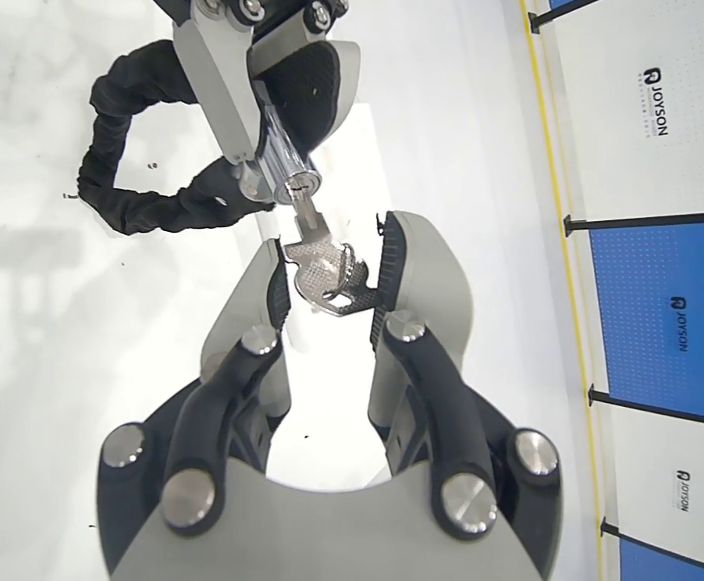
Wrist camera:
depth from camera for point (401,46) 153.2cm
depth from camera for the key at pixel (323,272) 12.7cm
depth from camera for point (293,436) 52.1cm
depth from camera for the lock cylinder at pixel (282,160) 13.0cm
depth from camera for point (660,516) 315.2cm
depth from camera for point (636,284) 260.3cm
